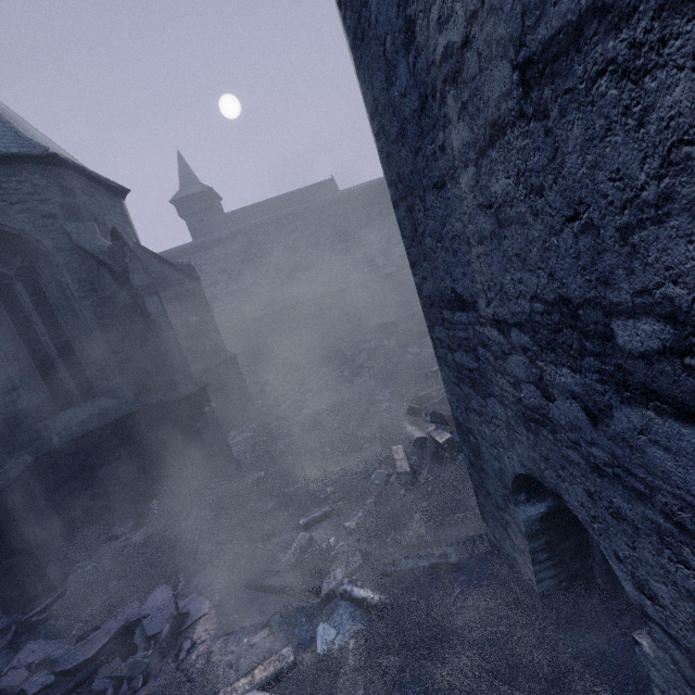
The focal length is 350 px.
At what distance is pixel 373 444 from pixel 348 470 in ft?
4.30

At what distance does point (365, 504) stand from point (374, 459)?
39.9 inches

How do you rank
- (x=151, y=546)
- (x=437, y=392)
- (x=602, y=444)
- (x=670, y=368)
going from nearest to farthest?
(x=670, y=368) → (x=602, y=444) → (x=151, y=546) → (x=437, y=392)

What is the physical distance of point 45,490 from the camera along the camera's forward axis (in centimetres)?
622

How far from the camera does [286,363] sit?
58.6ft

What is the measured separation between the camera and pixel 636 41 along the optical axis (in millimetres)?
915

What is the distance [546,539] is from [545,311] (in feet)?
7.72

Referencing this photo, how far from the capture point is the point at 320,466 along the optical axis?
22.3ft

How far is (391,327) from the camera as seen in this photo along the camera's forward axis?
16.4m

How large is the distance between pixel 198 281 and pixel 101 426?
4972 millimetres

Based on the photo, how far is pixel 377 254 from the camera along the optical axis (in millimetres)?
21094

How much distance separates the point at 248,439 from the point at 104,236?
5.91m

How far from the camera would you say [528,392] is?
2082 mm

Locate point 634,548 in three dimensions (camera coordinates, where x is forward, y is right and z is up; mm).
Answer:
(1610, 1331, -934)

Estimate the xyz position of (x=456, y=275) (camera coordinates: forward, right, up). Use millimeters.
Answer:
(2521, 792, 524)

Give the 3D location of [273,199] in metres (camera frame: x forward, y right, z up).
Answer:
(36.62, -7.84, 15.62)

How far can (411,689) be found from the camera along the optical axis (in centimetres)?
301

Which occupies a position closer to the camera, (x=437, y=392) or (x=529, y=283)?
(x=529, y=283)

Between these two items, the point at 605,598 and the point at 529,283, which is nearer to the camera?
the point at 529,283

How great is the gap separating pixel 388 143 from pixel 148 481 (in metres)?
7.78

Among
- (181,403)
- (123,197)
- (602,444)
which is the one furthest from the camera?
(123,197)

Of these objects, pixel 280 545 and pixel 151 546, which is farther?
pixel 151 546

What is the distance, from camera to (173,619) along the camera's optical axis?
431 cm
